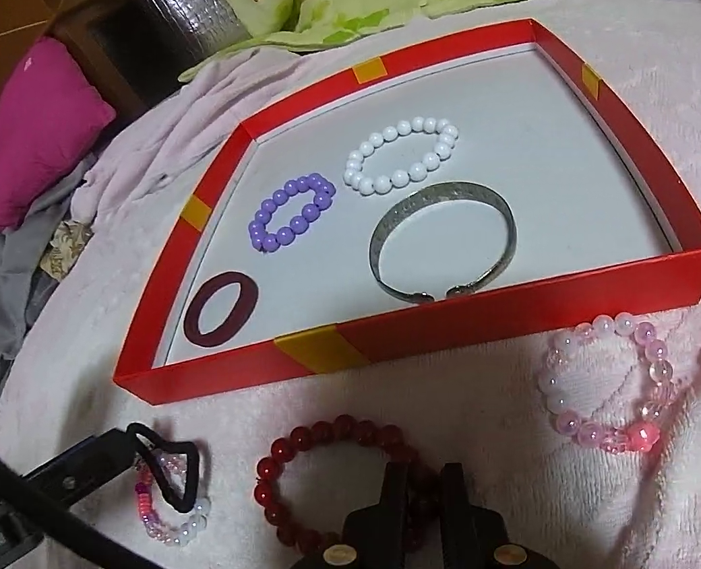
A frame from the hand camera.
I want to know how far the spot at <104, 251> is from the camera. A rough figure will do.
Approximately 49 centimeters.
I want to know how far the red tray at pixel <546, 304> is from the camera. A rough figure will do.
Approximately 12 centimeters.
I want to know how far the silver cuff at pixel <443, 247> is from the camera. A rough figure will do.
Approximately 17 centimeters.
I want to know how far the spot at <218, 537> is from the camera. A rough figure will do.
Approximately 14 centimeters.
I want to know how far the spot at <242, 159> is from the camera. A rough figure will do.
Approximately 35 centimeters.
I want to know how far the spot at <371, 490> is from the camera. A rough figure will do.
Approximately 13 centimeters.
